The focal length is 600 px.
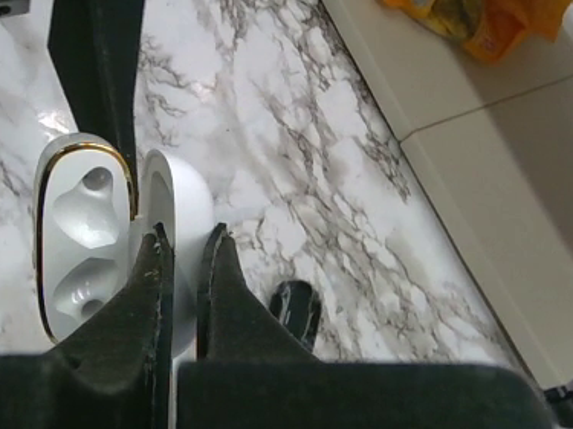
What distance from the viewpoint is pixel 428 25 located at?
566 millimetres

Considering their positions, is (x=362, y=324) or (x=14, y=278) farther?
(x=362, y=324)

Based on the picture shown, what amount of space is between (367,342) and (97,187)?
371 millimetres

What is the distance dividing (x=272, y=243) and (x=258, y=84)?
14.4cm

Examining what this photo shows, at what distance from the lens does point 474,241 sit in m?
0.516

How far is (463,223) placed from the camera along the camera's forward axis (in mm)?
519

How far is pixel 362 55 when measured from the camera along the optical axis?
1.803 ft

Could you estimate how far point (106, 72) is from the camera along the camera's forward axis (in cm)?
16.5

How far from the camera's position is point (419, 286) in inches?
20.32

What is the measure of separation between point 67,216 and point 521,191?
1.593 ft

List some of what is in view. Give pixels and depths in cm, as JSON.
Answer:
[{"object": "charging case", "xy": [83, 240], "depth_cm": 14.4}]

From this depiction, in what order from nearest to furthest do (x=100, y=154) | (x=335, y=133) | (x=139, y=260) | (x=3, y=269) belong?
(x=139, y=260)
(x=100, y=154)
(x=3, y=269)
(x=335, y=133)

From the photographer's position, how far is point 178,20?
1.687 ft

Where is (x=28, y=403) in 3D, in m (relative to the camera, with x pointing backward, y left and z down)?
(-0.035, 0.015, 0.011)

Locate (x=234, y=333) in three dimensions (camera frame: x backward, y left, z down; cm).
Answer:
(-8.6, 0.8, 1.7)

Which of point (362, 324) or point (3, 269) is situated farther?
point (362, 324)

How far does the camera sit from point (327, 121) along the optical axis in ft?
1.759

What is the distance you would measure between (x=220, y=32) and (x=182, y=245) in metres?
0.429
